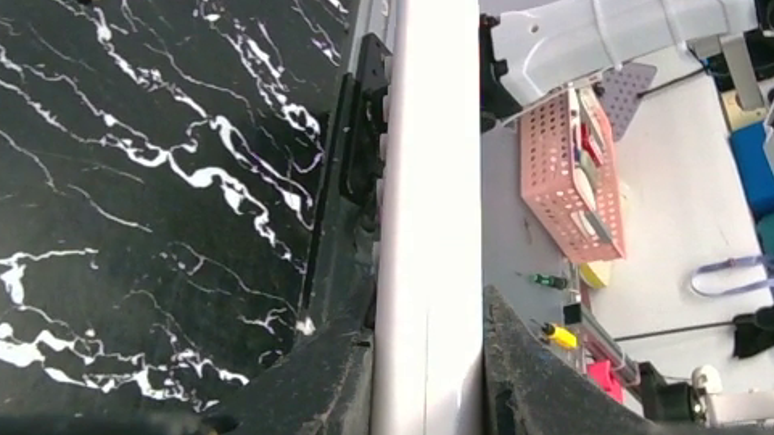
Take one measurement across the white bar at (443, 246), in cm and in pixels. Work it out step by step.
Actual size ≈ 1.6 cm
Edges: (382, 246), (480, 246)
Size in the image = 480 − 382 = 98 px
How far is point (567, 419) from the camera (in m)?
0.075
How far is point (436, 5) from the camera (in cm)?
13.7
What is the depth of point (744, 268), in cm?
245.4
